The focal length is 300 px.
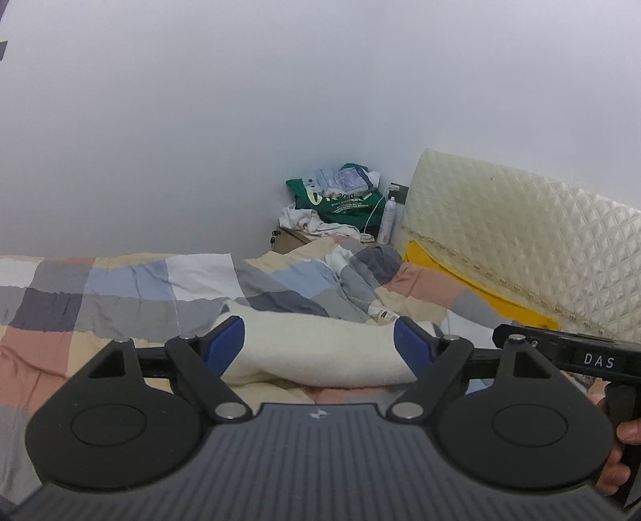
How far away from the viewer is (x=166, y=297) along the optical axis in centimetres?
65.3

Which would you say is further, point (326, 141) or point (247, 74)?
point (326, 141)

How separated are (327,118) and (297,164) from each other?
286mm

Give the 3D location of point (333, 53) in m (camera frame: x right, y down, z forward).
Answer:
(0.065, -1.015, 1.314)

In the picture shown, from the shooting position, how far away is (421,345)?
10.8 cm

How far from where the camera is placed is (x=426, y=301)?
2.366 feet

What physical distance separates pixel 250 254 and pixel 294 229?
0.947 ft

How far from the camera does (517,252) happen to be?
2.566 ft

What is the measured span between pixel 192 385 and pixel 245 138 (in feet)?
4.444

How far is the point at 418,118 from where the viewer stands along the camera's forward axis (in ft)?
4.190

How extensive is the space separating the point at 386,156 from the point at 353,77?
475 millimetres

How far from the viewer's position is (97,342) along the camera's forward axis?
445 mm

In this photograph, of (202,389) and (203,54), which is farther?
(203,54)

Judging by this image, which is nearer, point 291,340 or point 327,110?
point 291,340

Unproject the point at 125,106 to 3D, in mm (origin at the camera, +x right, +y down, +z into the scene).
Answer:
(-794, -589, 925)

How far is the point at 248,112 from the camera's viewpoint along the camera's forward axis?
4.032 ft

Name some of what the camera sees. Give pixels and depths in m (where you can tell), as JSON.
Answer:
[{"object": "quilted cream headboard", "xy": [501, 225], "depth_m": 0.844}, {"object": "yellow pillow", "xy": [481, 289]}, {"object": "folded cream garment", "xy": [321, 349], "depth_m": 0.486}, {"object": "patchwork quilt", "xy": [120, 289], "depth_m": 0.617}, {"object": "green bag", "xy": [345, 204], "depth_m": 1.356}, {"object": "white spray bottle", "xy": [388, 221], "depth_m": 1.392}]

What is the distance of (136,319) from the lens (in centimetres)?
55.5
